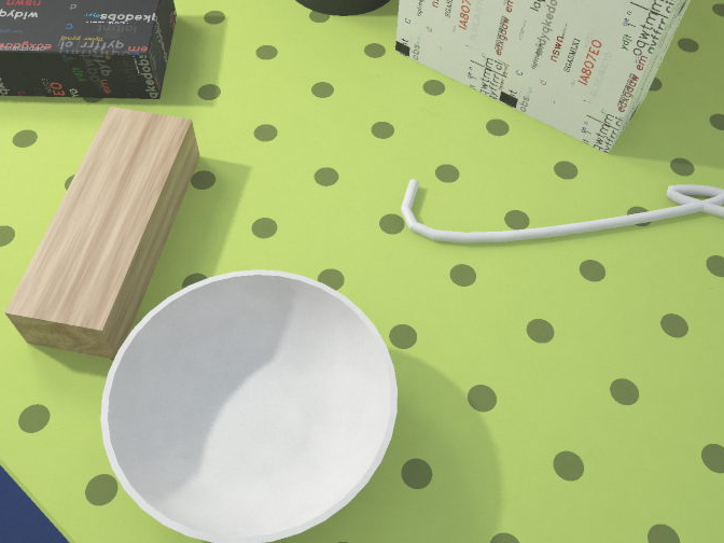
The depth of the block located at (107, 235) is 15.8 inches.
Of the bowl located at (249, 406) and the point at (622, 84), the more remote from the camera is the point at (622, 84).
From the lens, the point at (207, 378) is about 15.3 inches away.
